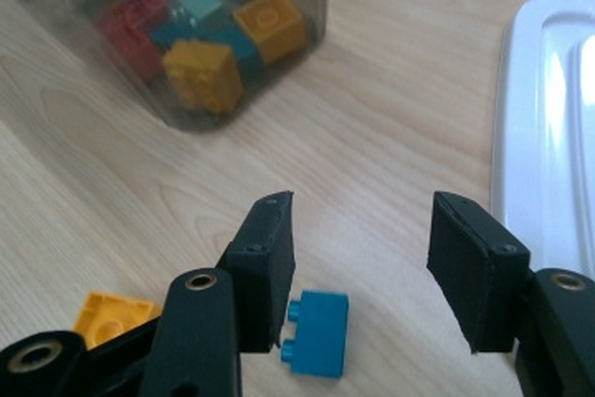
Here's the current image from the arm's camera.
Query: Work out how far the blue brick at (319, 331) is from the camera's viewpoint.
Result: Depth: 5.5 in.
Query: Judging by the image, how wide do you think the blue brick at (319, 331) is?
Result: Somewhere near 0.8 in.
